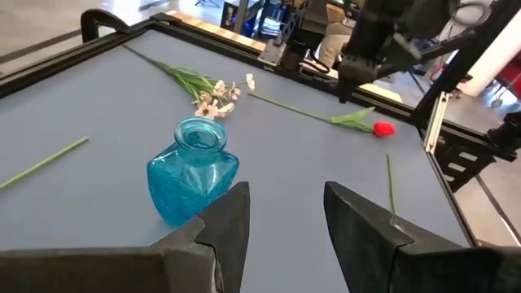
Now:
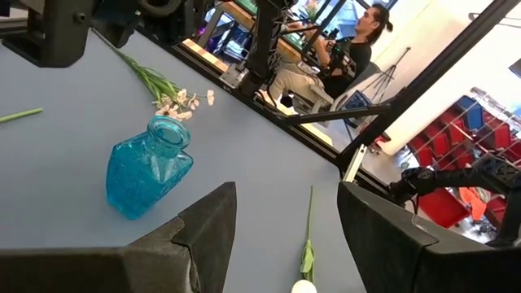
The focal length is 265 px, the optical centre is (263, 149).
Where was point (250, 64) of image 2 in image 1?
[287, 35]
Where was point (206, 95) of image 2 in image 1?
[246, 81]
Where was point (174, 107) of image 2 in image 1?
[214, 103]
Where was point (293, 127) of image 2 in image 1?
[352, 92]
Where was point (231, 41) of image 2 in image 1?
[266, 19]
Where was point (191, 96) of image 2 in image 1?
[230, 86]
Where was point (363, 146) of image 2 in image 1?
[444, 93]
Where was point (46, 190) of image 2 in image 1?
[102, 220]
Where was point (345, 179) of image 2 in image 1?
[428, 138]
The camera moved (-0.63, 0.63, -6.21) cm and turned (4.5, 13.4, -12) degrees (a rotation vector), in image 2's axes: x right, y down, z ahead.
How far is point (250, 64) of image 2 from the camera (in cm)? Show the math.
Match in image 1: (287, 35)
Lens distortion: small
Corrected for the turn = (287, 35) rotated by (-4.5, -13.4, 12) degrees = (246, 60)
Shift in x = 246 - 250 = -4 px, too small to triangulate
Depth ~ 70.0 cm
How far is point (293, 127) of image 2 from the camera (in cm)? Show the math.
Match in image 1: (352, 92)
Lens distortion: small
Corrected for the turn = (352, 92) rotated by (-4.5, -13.4, 12) degrees = (294, 128)
Shift in x = 294 - 293 = 1 px, too small to triangulate
Depth ~ 80.6 cm
